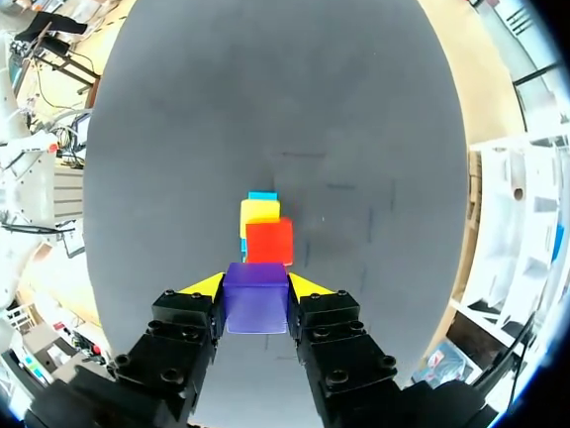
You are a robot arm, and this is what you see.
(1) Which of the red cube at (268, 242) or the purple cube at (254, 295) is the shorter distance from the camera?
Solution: purple cube
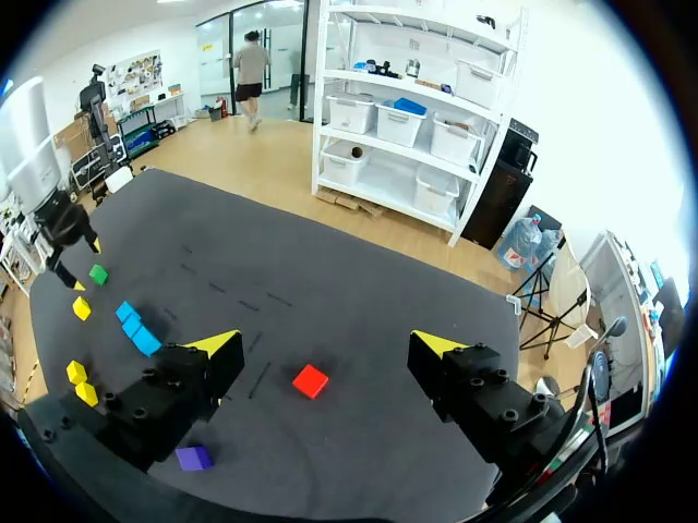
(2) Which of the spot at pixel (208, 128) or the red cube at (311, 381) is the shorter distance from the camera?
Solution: red cube at (311, 381)
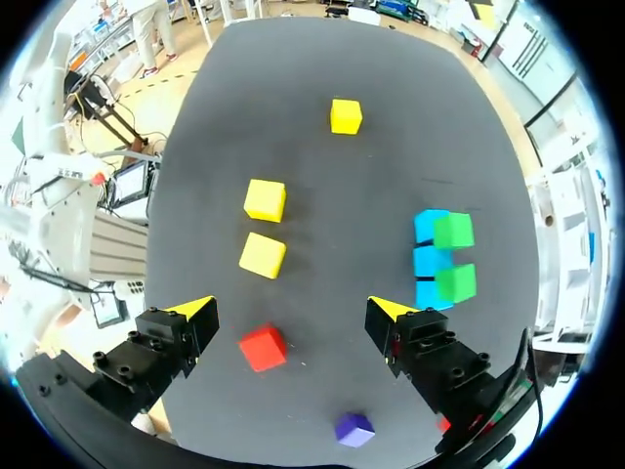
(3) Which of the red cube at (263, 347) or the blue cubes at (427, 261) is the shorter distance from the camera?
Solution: red cube
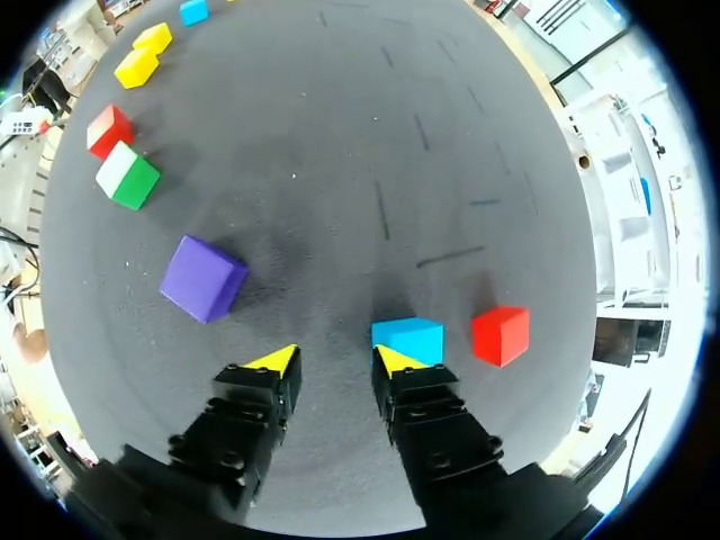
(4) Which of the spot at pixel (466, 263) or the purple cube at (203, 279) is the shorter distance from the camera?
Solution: purple cube at (203, 279)
